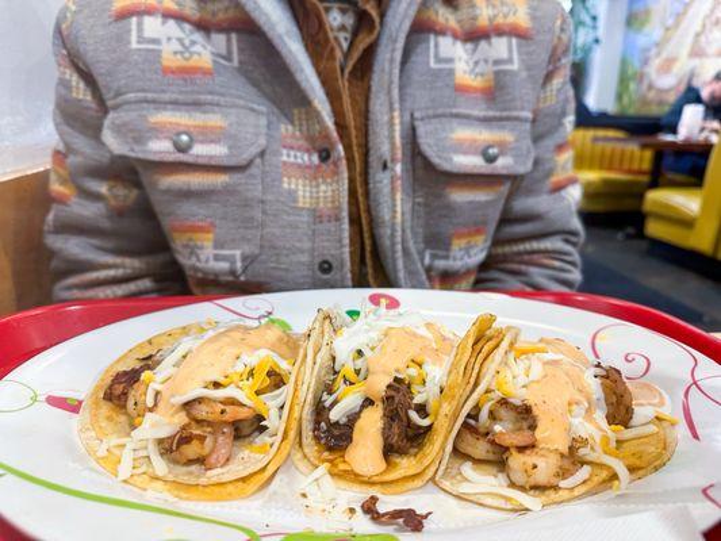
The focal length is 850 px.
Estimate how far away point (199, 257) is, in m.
0.650
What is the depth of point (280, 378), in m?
0.528
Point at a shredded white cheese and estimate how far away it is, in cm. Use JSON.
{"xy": [502, 492], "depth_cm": 46.2}
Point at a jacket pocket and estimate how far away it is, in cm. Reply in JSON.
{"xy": [198, 175], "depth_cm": 63.0}
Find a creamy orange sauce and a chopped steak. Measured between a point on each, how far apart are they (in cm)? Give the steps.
Creamy orange sauce: at (380, 379), depth ≈ 50.6 cm
Chopped steak: at (391, 422), depth ≈ 49.2 cm
Offset in the image plane ≈ 2.4 cm
Depth offset = 50.6 − 49.2 = 1.4 cm
Distance = √(offset in the image plane² + depth offset²) = √(2.4² + 1.4²) = 2.8 cm
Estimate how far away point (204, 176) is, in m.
0.632
